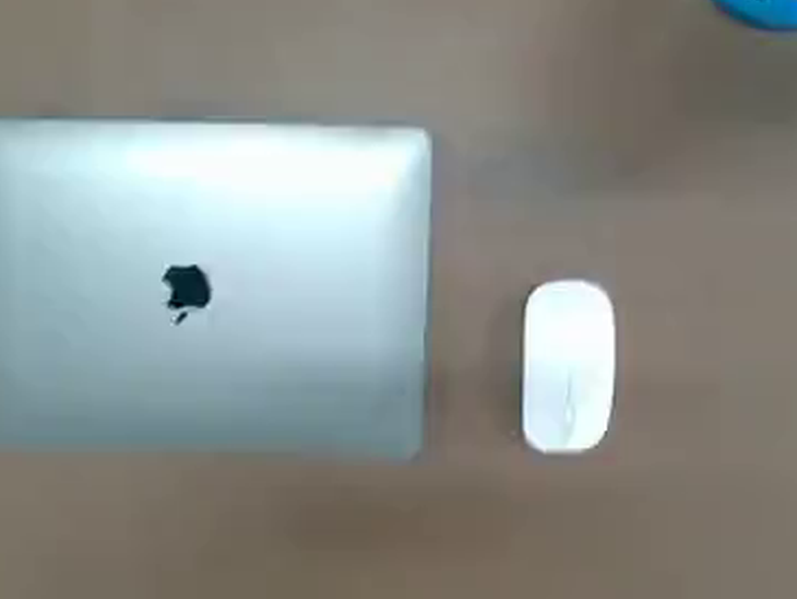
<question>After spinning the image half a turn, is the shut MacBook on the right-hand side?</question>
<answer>Yes.</answer>
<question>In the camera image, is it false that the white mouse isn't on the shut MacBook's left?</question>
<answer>No.</answer>
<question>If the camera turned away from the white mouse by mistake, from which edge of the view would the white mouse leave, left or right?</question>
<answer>Right.</answer>
